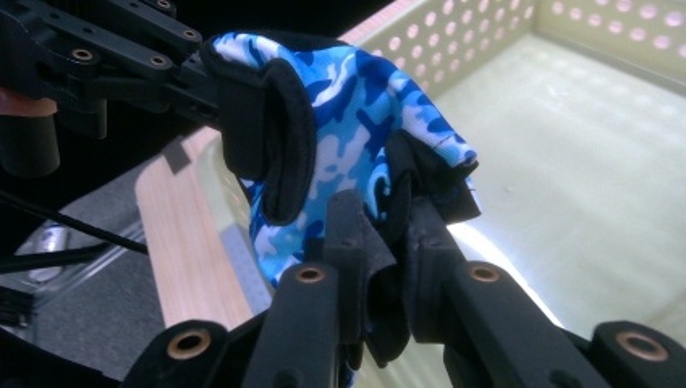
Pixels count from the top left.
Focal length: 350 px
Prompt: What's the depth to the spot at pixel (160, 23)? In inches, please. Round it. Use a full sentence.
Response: The distance between the lens and the spot at pixel (160, 23) is 6 in.

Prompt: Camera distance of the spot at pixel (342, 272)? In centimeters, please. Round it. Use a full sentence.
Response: Looking through the camera, the spot at pixel (342, 272) is about 7 cm away.

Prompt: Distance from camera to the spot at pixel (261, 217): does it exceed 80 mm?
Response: yes

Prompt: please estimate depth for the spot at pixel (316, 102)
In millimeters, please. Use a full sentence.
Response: Along the camera's viewing axis, the spot at pixel (316, 102) is 97 mm out.

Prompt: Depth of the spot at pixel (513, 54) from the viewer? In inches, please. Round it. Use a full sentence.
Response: The spot at pixel (513, 54) is at a depth of 11 in.

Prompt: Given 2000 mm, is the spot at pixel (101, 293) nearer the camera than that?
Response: yes

